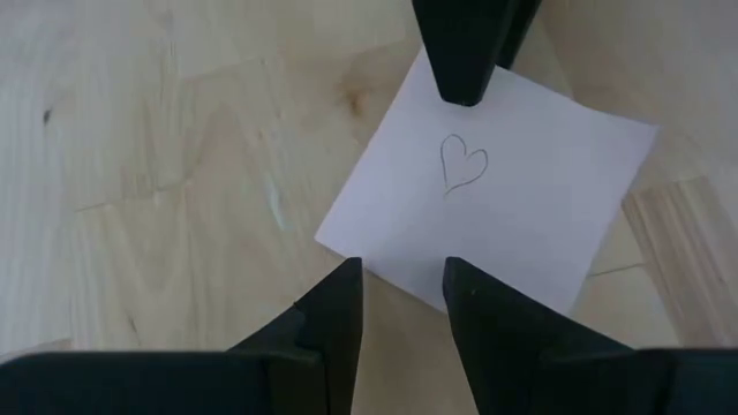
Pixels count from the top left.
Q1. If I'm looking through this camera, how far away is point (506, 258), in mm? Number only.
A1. 101

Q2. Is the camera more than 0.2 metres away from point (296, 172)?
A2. No.

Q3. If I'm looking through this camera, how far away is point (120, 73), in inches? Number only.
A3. 5.3

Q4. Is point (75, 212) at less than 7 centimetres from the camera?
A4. No.

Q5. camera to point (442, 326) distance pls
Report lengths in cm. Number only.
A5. 9.9

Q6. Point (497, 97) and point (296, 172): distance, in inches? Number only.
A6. 2.5

